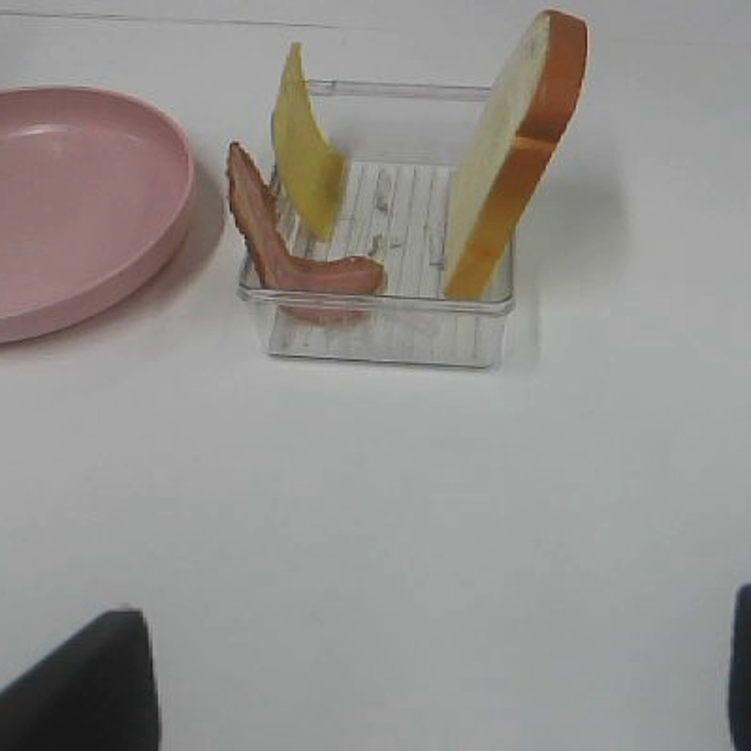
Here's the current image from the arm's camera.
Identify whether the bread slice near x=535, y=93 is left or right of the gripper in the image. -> My answer: right.
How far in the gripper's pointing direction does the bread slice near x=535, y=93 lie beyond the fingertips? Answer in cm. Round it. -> Approximately 34 cm.
